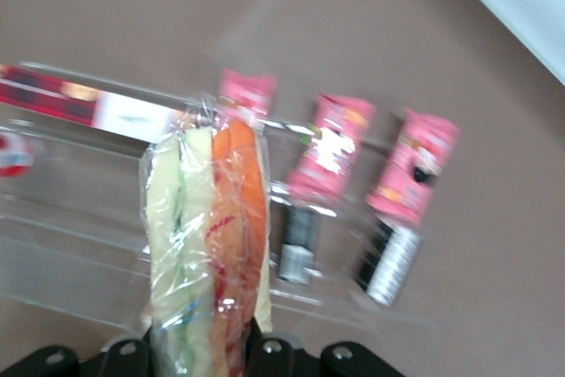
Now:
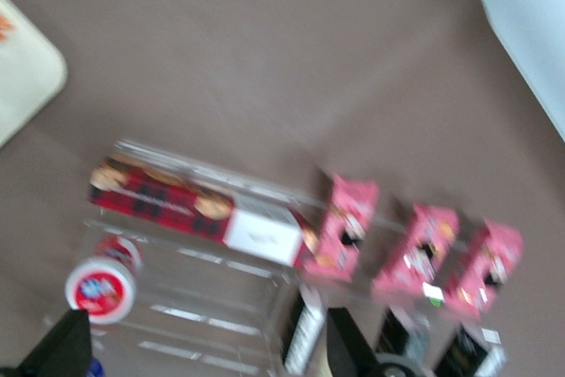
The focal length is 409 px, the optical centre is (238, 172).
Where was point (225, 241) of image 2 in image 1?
[96, 123]
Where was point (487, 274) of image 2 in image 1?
[413, 166]
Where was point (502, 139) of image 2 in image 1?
[428, 30]
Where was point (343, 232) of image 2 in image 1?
hidden
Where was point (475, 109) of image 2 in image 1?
[391, 0]
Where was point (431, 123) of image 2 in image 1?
[342, 19]
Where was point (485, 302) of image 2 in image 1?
[417, 199]
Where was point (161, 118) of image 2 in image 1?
[68, 40]
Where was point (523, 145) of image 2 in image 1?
[455, 34]
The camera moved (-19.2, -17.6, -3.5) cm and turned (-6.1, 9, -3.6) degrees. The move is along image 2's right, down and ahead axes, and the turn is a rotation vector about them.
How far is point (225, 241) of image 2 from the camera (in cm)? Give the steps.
Match in image 1: (96, 123)
Lens distortion: small
Without the rotation = (96, 123) rotated by (6.1, -9, 3.6) degrees = (20, 61)
Shift in x = 20 - 225 = -205 px
Pixels from centre = 20 - 238 = -218 px
Depth = (focal length * move right - pixels from centre * move ahead) / shift = (409 * (-19.2) - (-218) * (-3.5)) / (-205) = (-7852.8 - 763) / (-205) = -8615.8 / (-205) = 42.0 cm
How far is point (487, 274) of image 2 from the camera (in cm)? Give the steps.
Match in image 1: (413, 166)
Lens distortion: small
Without the rotation = (413, 166) rotated by (6.1, -9, 3.6) degrees = (343, 132)
Shift in x = 343 - 487 = -144 px
Pixels from centre = 343 - 238 = 105 px
Depth = (focal length * move right - pixels from centre * move ahead) / shift = (409 * (-19.2) - 105 * (-3.5)) / (-144) = (-7852.8 - (-367.5)) / (-144) = -7485.3 / (-144) = 52.0 cm
